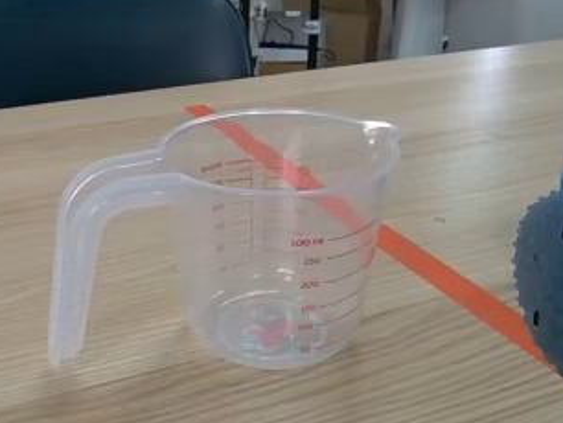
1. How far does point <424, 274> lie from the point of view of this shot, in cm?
37.9 cm
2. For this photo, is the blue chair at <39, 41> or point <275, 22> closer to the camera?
The blue chair at <39, 41>
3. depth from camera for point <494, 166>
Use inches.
20.6 in
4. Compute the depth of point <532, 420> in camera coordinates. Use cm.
28.3 cm
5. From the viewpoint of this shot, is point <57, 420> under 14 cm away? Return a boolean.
False
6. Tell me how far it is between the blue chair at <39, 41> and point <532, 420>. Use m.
0.621 m
